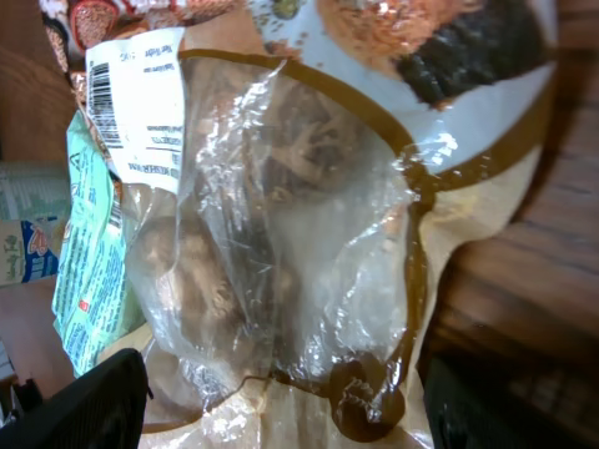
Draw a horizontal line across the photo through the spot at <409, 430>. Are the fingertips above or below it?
above

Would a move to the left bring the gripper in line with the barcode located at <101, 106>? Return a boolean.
true

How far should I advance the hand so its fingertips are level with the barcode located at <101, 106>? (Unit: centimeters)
6.6 centimeters

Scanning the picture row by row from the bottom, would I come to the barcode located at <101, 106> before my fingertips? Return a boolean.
false

